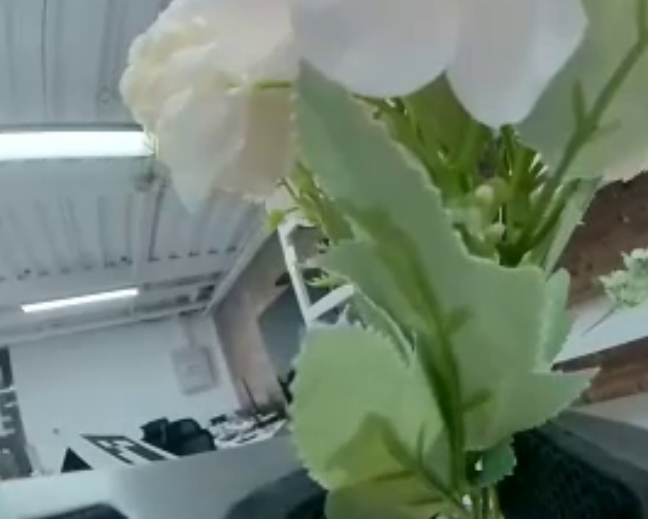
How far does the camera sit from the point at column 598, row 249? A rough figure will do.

114 centimetres.

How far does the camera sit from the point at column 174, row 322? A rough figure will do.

589 centimetres.

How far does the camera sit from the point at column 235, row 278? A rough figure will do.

487 centimetres.

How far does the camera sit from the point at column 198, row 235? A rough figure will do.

425 centimetres.

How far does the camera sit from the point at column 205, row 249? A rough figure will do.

469 centimetres.

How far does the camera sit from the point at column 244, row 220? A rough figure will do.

423 centimetres.

